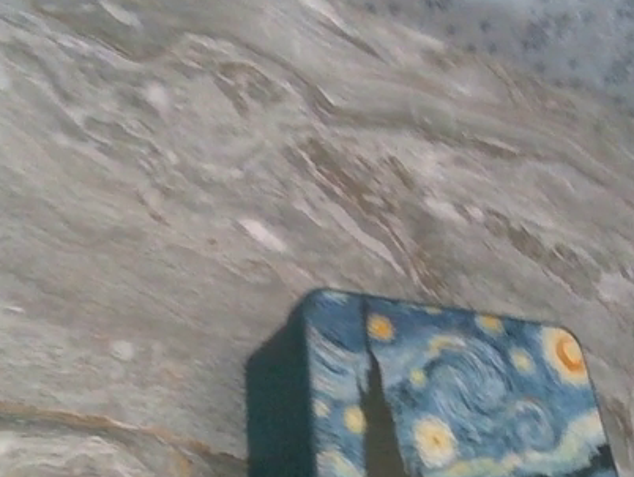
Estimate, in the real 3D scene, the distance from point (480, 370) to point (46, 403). Roughly 0.202 m.
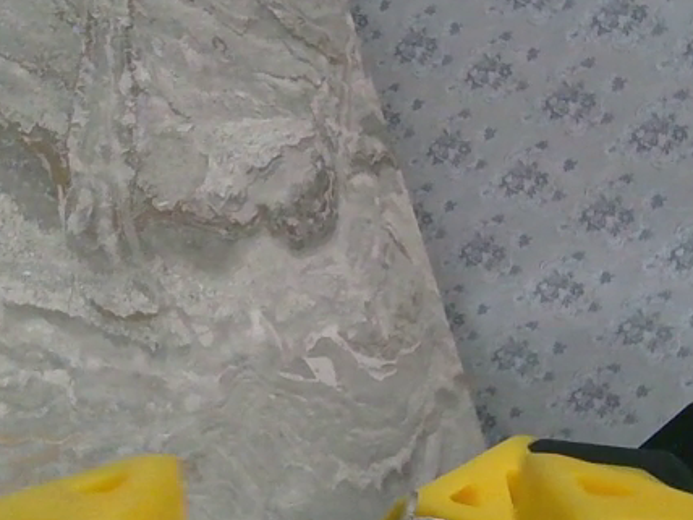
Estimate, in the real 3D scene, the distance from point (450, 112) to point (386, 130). Roughly 0.069 m.
